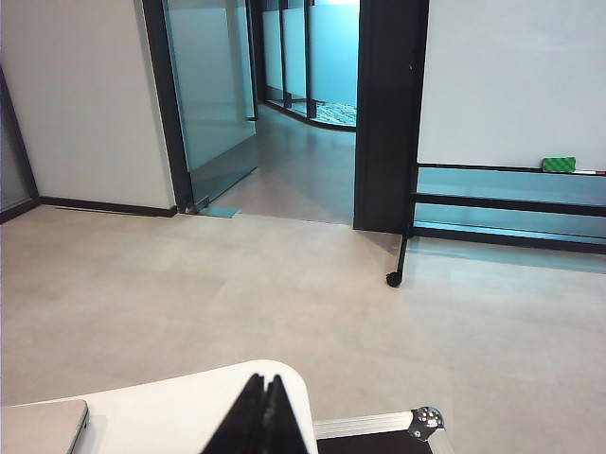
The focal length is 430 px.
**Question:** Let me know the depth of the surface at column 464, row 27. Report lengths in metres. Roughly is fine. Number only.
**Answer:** 1.6

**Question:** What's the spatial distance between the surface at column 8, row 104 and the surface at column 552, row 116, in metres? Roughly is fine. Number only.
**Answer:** 2.8

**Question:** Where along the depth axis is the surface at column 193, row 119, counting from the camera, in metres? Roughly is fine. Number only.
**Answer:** 2.5

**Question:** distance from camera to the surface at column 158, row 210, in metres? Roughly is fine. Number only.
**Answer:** 2.6

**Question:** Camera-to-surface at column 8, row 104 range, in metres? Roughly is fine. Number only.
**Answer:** 2.5

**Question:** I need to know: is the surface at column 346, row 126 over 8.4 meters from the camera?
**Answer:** no

